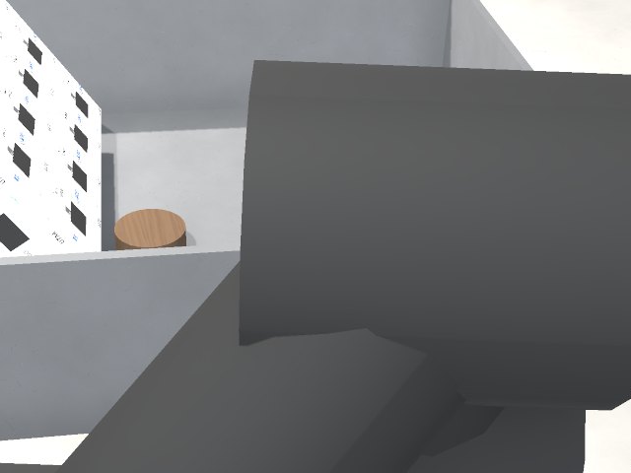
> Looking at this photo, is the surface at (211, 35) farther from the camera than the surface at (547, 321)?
Yes
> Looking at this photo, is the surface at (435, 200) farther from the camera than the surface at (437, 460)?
No
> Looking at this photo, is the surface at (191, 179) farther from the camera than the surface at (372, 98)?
Yes
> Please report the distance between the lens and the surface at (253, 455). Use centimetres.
30.2
